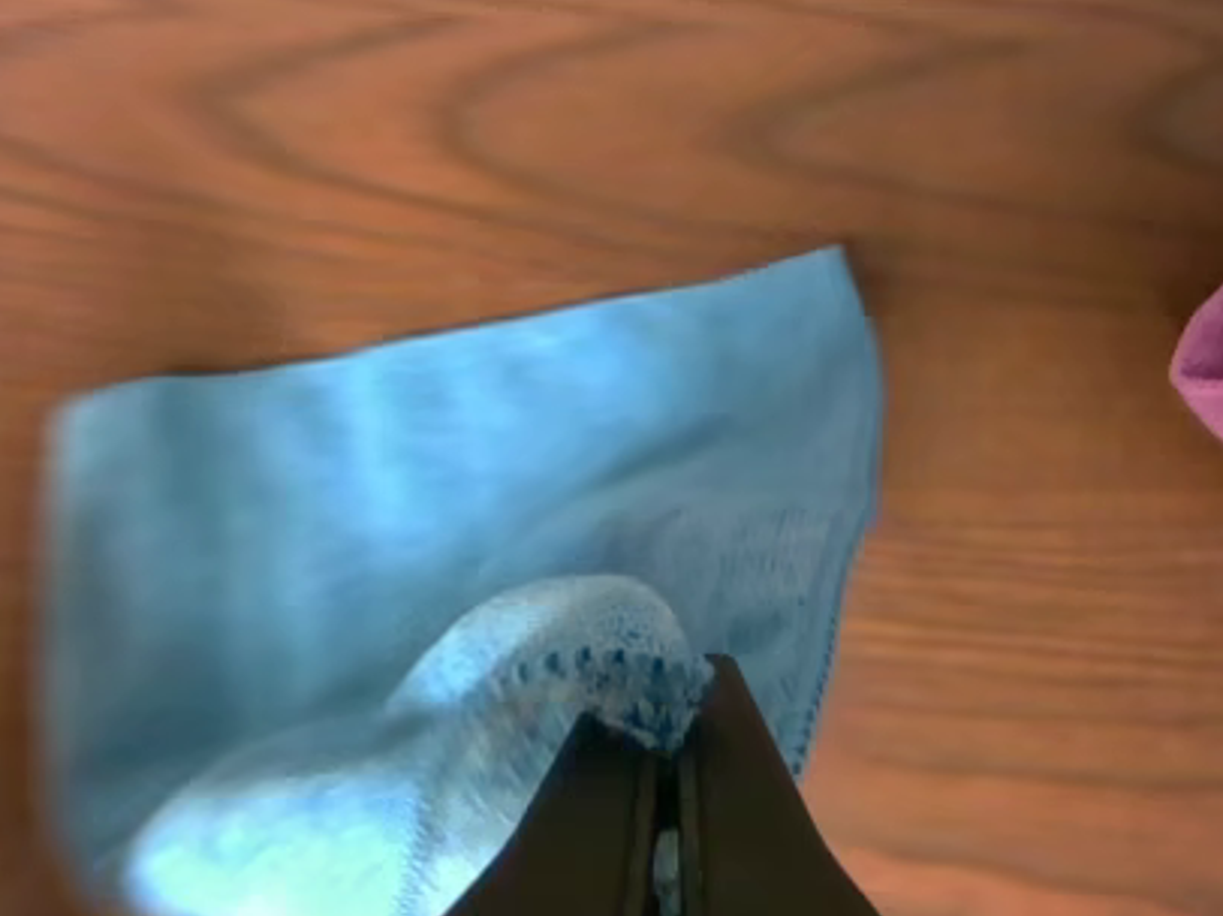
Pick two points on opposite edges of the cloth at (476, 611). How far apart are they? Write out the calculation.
Real span ≈ 26.8 cm
Opposite edges: (47, 693), (861, 538)
Apparent span = sqrt((861 - 47)^2 + (693 - 538)^2) = 829 px
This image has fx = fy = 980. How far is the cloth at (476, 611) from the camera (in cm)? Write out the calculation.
Distance from the camera = focal length * real span / apparent span = 980 * 26.8 / 829 = 31.7 cm
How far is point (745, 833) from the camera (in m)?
0.06
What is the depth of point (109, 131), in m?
0.36
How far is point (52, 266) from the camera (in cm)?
35.0
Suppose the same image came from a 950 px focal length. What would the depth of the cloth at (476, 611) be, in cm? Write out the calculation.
Distance from the camera = focal length * real span / apparent span = 950 * 26.8 / 829 = 30.7 cm
